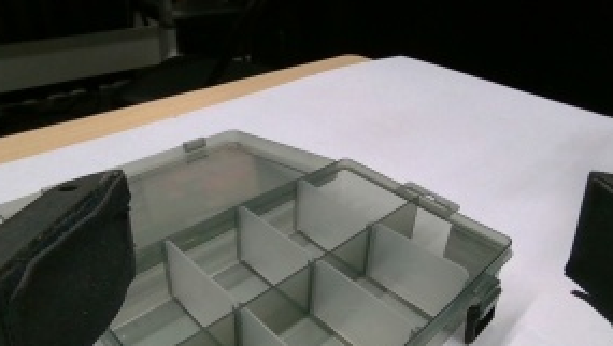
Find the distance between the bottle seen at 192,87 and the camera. not in view
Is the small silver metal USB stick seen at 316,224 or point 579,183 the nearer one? not in view
How far away from the viewer does point 398,289 sit? 26.9 cm
